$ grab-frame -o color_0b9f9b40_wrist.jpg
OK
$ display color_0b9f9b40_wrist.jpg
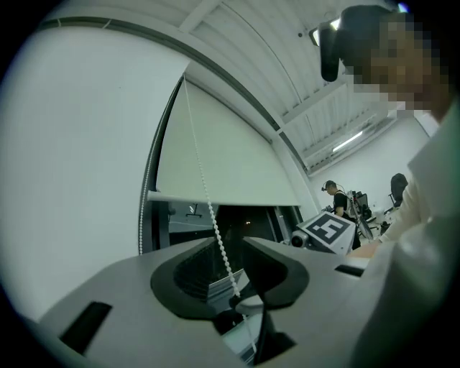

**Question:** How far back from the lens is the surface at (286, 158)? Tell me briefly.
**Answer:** The surface at (286, 158) is at a depth of 130.9 centimeters.

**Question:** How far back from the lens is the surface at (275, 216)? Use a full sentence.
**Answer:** Relative to the camera, the surface at (275, 216) sits at a depth of 65.1 centimeters.

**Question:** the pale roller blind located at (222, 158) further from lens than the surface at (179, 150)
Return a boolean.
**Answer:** true

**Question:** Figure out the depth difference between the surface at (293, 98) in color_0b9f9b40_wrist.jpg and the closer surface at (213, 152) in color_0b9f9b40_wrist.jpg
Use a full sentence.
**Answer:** The additional distance from the camera to the surface at (293, 98) in color_0b9f9b40_wrist.jpg, beyond the surface at (213, 152) in color_0b9f9b40_wrist.jpg, is 69.3 centimeters.

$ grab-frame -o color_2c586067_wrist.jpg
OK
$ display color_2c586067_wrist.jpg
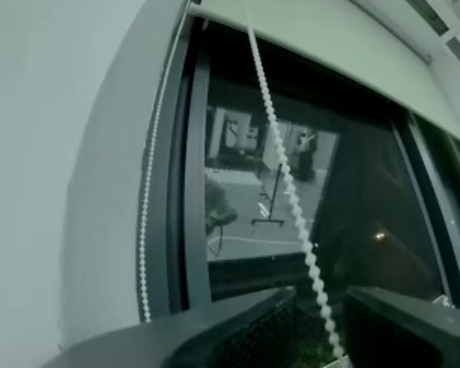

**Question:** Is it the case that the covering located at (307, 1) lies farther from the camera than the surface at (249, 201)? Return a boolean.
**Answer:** true

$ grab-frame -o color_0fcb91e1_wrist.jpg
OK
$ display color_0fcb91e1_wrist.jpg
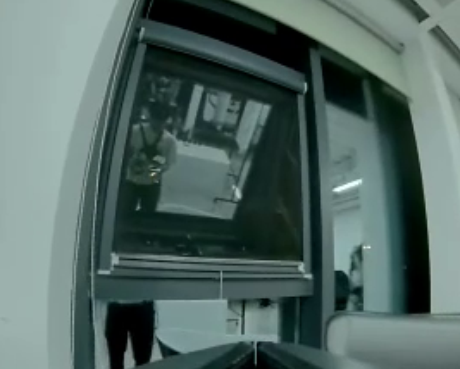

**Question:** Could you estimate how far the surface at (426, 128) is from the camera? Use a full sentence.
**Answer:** The surface at (426, 128) has a depth from the camera of 111.6 centimeters.

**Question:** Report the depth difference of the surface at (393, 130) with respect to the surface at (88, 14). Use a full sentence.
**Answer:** The surface at (393, 130) is farther from the camera than the surface at (88, 14) by 81.4 centimeters.

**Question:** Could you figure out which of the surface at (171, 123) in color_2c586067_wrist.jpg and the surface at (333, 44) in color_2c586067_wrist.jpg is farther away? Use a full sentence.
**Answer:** From the camera's viewpoint, the farther of the surface at (171, 123) in color_2c586067_wrist.jpg and the surface at (333, 44) in color_2c586067_wrist.jpg is the surface at (333, 44) in color_2c586067_wrist.jpg.

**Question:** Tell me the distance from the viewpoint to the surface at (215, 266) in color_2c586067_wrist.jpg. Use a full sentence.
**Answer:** The picture puts the surface at (215, 266) in color_2c586067_wrist.jpg at a depth of 33.8 centimeters.

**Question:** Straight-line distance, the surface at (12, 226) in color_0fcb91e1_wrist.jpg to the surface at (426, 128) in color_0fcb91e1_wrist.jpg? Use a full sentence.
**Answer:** The actual distance between the surface at (12, 226) in color_0fcb91e1_wrist.jpg and the surface at (426, 128) in color_0fcb91e1_wrist.jpg is close to 158.2 centimeters.

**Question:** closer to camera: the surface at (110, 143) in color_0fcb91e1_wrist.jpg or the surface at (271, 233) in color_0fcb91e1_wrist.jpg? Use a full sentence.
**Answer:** Of the surface at (110, 143) in color_0fcb91e1_wrist.jpg and the surface at (271, 233) in color_0fcb91e1_wrist.jpg, the shallower in depth is the surface at (110, 143) in color_0fcb91e1_wrist.jpg.

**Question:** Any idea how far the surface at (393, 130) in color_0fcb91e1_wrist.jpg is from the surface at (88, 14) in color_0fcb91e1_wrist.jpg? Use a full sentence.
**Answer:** The segment joining the surface at (393, 130) in color_0fcb91e1_wrist.jpg and the surface at (88, 14) in color_0fcb91e1_wrist.jpg has a length of 145.1 centimeters.

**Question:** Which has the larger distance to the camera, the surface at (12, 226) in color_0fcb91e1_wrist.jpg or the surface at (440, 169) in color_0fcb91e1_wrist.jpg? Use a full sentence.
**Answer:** Measured from the camera, the farther of the surface at (12, 226) in color_0fcb91e1_wrist.jpg and the surface at (440, 169) in color_0fcb91e1_wrist.jpg is the surface at (440, 169) in color_0fcb91e1_wrist.jpg.

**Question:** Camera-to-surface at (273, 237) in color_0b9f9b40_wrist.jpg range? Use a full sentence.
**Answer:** Judging by eye, the surface at (273, 237) in color_0b9f9b40_wrist.jpg is 61.9 centimeters from the camera.

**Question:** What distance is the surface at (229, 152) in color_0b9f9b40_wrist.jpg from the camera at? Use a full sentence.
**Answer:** Measured from the camera, the surface at (229, 152) in color_0b9f9b40_wrist.jpg is 54.9 centimeters away.

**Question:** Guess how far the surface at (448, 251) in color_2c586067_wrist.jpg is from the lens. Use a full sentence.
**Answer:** The surface at (448, 251) in color_2c586067_wrist.jpg appears at a camera distance of 40.6 centimeters.

